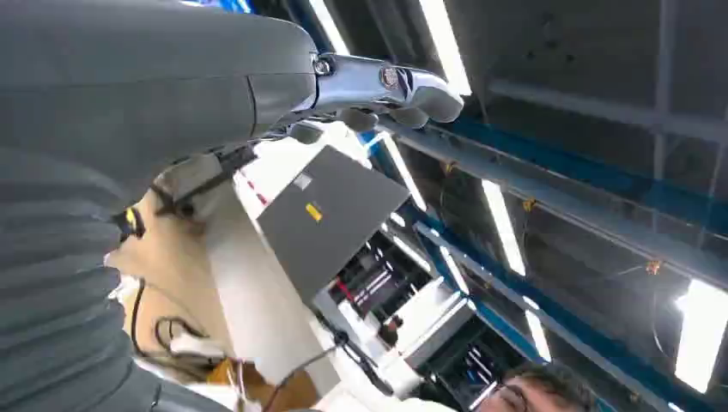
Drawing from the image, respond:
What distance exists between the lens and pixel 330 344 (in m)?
0.58
